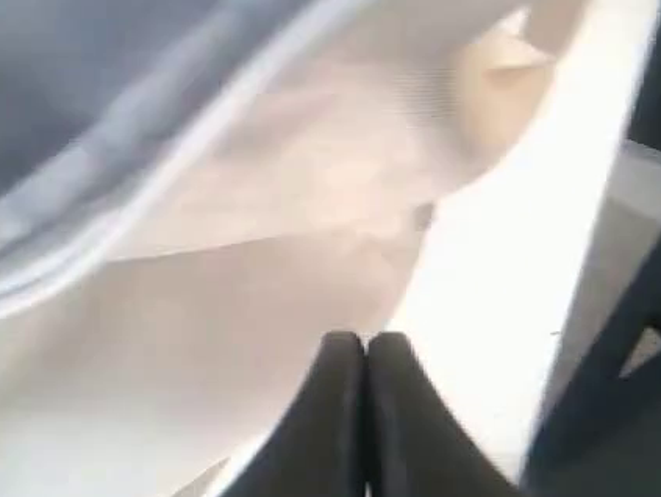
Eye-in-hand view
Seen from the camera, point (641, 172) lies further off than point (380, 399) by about 7 in.
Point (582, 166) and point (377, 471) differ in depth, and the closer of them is point (377, 471).
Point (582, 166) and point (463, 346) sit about 3 in from each other.
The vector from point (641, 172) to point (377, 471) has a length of 8 in.
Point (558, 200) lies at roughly 11 in from the camera.
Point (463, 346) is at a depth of 12 in.
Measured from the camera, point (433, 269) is 11 in away.
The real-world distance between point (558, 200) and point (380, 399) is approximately 8 in.
